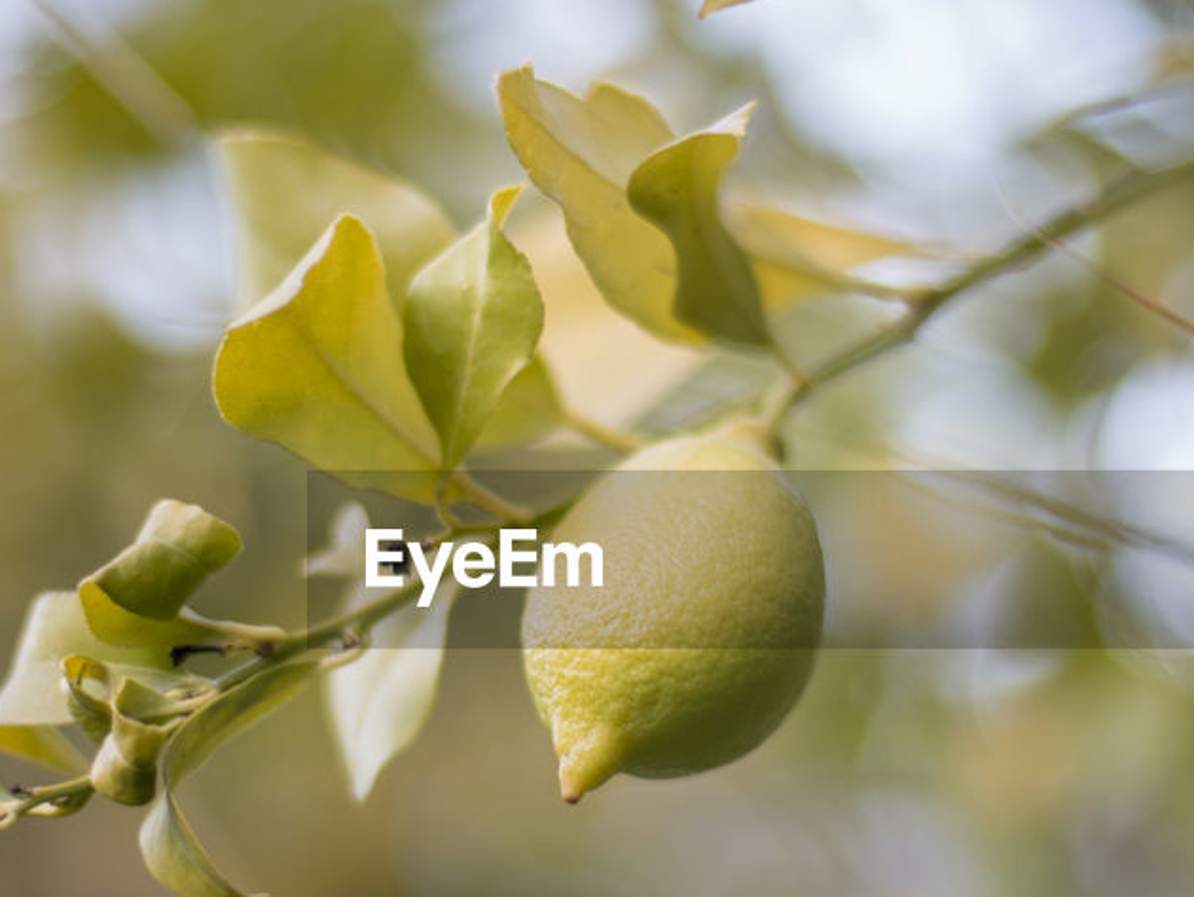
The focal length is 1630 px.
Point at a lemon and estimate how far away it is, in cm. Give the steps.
Pixel: (677, 613)
Edges: (575, 797), (759, 442)
Apparent size = √((759 − 575)² + (797 − 442)²) = 400 px
True size ≈ 7.7 cm
Distance = focal length × true size ÷ apparent size = 1630 × 7.7 ÷ 400 = 31.4 cm
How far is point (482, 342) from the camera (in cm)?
32.0
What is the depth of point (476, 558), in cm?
34.7
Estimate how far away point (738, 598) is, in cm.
31.1
